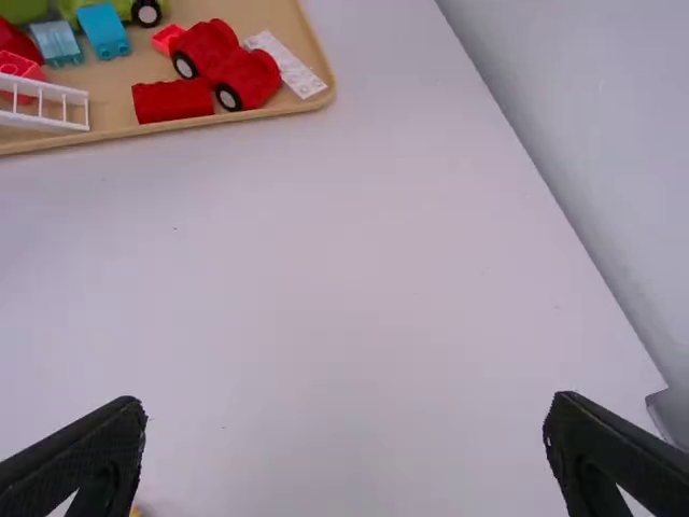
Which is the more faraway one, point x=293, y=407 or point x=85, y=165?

point x=85, y=165

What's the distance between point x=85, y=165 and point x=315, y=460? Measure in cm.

29.5 centimeters

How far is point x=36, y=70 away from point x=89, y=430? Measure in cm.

39.7 centimeters

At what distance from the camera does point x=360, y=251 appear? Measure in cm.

35.0 centimeters

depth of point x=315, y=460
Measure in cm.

27.5 centimeters

